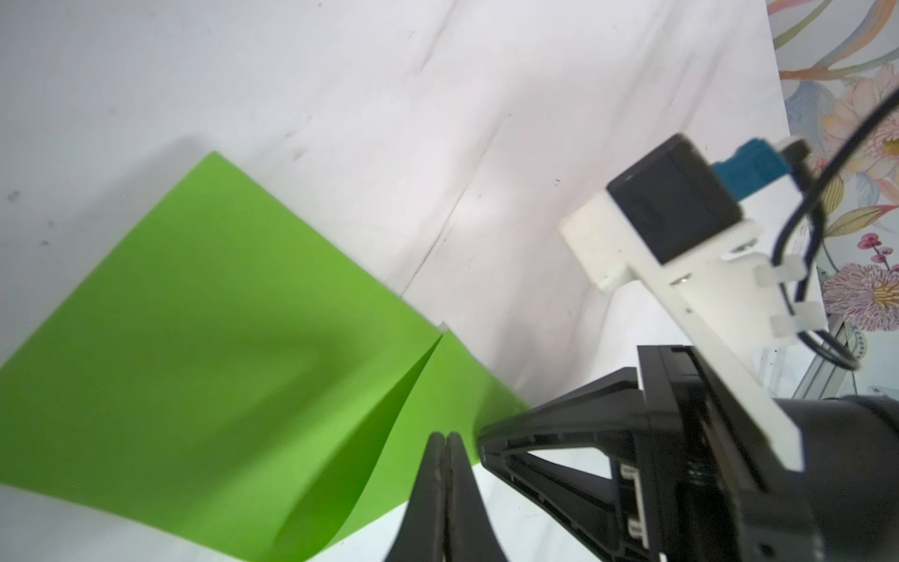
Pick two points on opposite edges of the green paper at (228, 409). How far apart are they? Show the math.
Actual size ≈ 12.6 cm
Opposite edges: (88, 277), (355, 530)
Apparent size = sqrt((355 - 88)^2 + (530 - 277)^2) = 368 px
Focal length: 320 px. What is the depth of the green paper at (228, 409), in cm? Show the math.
Depth = focal length * actual size / apparent size = 320 * 12.6 / 368 = 11.0 cm
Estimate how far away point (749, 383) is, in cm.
8.8
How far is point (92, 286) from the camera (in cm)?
9.5
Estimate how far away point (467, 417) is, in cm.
15.7
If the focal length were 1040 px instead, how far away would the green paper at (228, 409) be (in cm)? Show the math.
Depth = focal length * actual size / apparent size = 1040 * 12.6 / 368 = 35.6 cm
